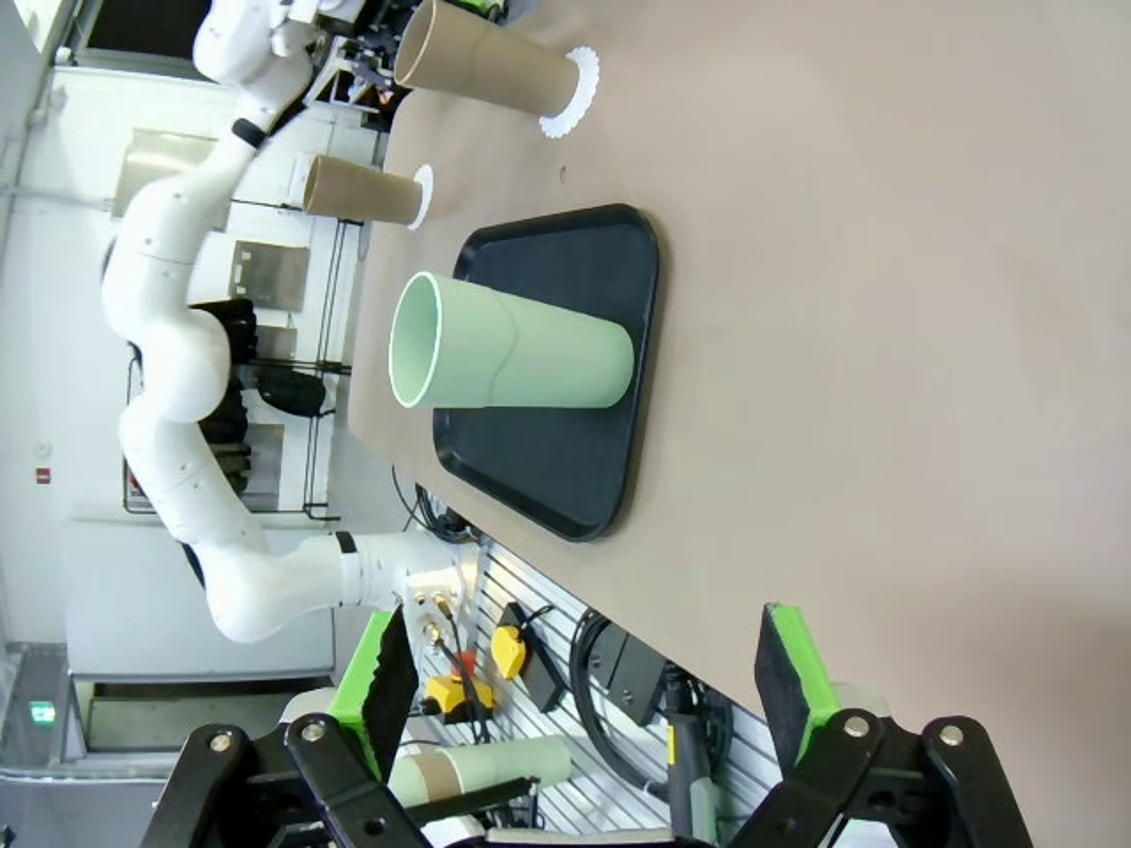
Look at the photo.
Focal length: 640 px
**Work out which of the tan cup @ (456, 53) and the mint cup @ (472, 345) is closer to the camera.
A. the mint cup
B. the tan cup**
A

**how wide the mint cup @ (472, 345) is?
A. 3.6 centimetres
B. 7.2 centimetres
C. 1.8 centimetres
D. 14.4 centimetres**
B

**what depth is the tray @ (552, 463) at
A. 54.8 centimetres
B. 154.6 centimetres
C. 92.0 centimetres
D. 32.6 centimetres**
A

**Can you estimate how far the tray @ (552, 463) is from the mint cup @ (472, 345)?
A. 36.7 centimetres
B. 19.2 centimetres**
B

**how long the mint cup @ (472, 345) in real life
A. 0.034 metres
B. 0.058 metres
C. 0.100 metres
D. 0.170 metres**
D

